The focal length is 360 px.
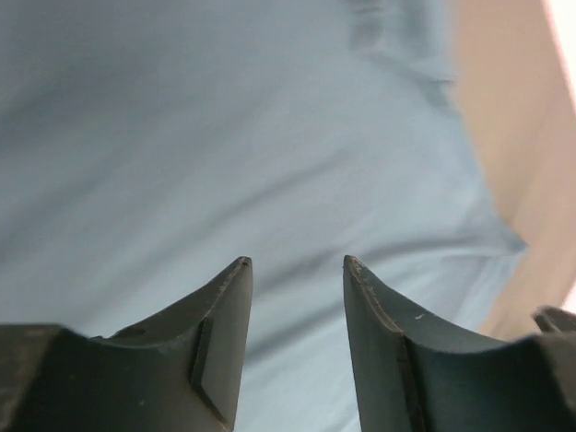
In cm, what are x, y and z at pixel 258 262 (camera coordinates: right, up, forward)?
(-2.3, -3.6, 27.8)

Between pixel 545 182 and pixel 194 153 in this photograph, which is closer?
pixel 194 153

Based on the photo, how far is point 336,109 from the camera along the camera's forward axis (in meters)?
0.28

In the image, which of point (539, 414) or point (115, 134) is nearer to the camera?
point (539, 414)

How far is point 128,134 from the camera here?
0.20 metres

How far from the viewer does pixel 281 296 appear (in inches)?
11.85

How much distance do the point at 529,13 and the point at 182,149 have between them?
1.323 feet

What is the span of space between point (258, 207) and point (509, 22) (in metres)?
0.33

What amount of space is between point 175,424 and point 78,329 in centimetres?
18.6

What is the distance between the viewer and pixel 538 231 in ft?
1.85

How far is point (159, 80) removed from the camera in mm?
205

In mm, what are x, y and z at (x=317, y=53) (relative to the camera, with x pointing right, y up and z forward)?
(21, 115, 254)

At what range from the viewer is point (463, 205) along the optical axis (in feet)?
1.37

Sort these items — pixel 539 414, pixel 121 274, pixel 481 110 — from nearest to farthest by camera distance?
1. pixel 539 414
2. pixel 121 274
3. pixel 481 110

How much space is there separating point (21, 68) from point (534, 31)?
1.574 feet

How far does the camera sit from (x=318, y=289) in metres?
0.32

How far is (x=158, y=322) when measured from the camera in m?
0.08
